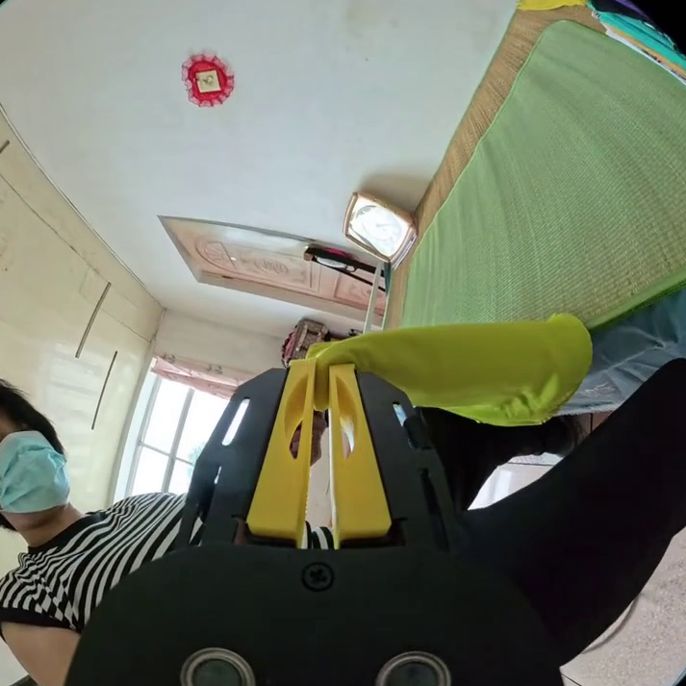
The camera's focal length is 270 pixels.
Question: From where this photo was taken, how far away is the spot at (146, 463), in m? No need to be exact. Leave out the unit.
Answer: 3.09

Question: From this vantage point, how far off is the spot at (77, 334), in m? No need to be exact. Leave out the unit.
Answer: 1.90

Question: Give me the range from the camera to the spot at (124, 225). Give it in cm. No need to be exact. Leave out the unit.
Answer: 173

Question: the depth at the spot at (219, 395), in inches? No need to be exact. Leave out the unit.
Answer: 126

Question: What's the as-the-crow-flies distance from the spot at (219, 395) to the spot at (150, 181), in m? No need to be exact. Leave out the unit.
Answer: 2.61

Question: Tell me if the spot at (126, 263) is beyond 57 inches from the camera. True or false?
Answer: true

